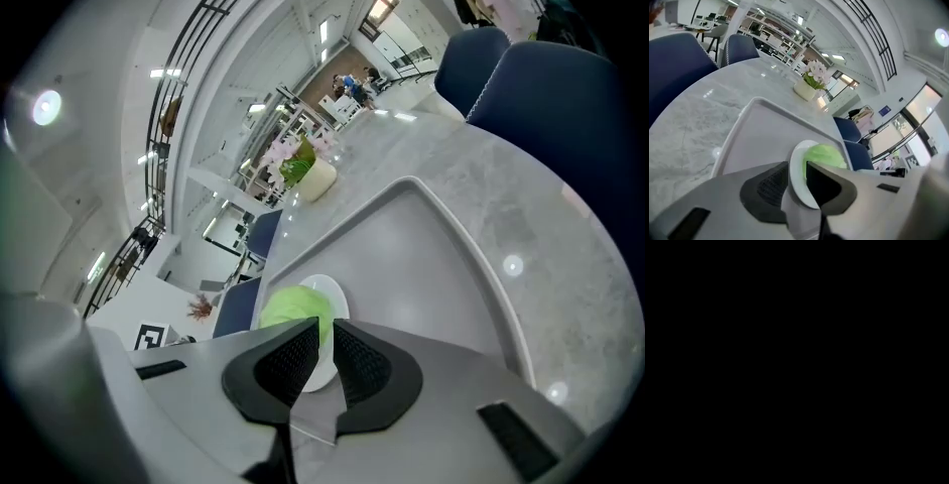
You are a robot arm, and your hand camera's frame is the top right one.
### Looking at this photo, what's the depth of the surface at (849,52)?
Somewhere near 2.53 m.

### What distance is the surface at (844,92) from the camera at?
3.76 m.

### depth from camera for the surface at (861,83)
Approximately 3.50 m.

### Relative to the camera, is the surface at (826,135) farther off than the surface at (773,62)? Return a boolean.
False

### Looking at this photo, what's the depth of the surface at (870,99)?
It's about 2.84 m away.

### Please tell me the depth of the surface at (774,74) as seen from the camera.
Close to 0.42 m.

